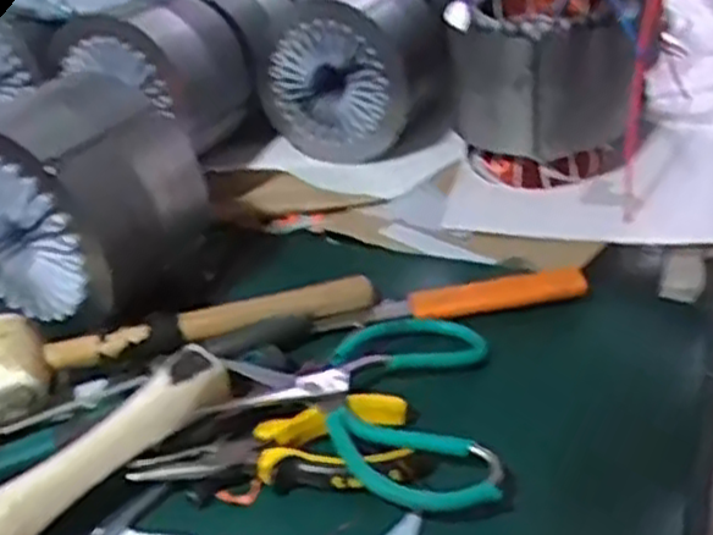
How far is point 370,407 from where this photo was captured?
489 mm

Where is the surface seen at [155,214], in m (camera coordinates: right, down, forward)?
(-0.130, -0.034, 0.551)

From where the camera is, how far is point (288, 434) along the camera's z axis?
46.5 centimetres

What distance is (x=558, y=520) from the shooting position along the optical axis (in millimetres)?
435

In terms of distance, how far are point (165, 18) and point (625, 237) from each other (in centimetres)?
43.8

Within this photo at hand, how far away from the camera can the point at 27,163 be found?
0.50 metres

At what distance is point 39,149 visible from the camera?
500 mm

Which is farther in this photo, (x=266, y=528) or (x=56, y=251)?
(x=56, y=251)

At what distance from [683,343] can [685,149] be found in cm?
28.0

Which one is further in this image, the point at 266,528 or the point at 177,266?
the point at 177,266

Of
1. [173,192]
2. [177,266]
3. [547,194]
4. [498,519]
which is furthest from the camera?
[547,194]

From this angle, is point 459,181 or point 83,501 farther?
point 459,181

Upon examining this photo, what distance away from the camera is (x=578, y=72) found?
0.72 m

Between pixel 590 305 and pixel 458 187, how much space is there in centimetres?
21.1

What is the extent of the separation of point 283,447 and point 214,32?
1.484ft

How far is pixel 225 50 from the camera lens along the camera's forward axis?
783mm

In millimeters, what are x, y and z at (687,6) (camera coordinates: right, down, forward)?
(447, -351, 1134)

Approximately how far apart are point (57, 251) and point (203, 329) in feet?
0.33

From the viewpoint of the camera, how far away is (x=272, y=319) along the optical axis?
1.822ft

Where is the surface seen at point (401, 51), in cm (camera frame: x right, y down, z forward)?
(4.0, -19.2, 75.6)

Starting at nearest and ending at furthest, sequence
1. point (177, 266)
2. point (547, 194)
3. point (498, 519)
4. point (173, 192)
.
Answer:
point (498, 519) → point (173, 192) → point (177, 266) → point (547, 194)

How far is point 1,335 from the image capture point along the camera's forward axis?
1.731ft

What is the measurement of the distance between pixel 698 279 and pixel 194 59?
0.46m
